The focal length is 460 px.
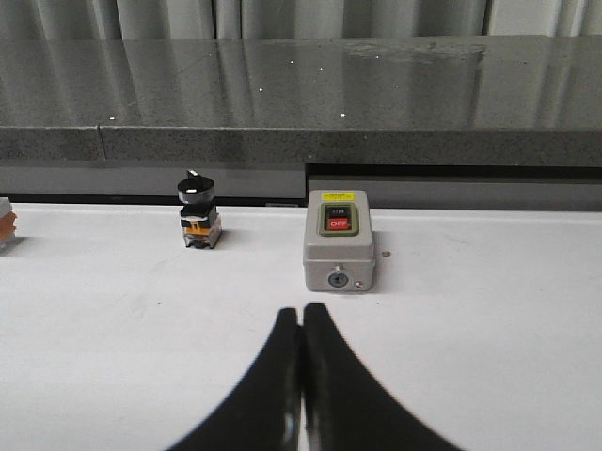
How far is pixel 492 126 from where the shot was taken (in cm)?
47.1

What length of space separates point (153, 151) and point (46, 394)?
271 mm

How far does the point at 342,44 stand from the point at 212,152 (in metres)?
0.541

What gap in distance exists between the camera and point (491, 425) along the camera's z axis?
28.2cm

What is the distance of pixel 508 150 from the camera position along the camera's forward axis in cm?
46.7

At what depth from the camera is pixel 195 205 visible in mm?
439

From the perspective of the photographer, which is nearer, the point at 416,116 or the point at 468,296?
the point at 468,296

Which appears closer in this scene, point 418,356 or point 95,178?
point 418,356

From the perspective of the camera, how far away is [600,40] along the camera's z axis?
89.4 centimetres

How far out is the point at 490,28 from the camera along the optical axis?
3.317 ft

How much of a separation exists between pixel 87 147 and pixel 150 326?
0.245 meters

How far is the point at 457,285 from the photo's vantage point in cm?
40.0

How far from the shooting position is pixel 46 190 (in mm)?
564

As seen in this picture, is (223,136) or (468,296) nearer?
(468,296)

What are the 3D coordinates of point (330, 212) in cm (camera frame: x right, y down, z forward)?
(2.9, -0.2, 41.2)

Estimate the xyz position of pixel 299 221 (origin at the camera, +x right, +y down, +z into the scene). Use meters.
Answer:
(0.002, 0.007, 0.505)

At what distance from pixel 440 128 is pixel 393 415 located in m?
0.440

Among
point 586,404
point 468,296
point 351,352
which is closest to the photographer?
point 351,352

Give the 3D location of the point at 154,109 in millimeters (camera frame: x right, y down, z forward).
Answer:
(-172, -126, 558)

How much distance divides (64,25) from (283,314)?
120.5cm

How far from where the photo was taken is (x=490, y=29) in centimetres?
101.2

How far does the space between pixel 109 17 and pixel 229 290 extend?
2.951ft

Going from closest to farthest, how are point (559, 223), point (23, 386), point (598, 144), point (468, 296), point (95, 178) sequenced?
point (23, 386) → point (468, 296) → point (598, 144) → point (559, 223) → point (95, 178)
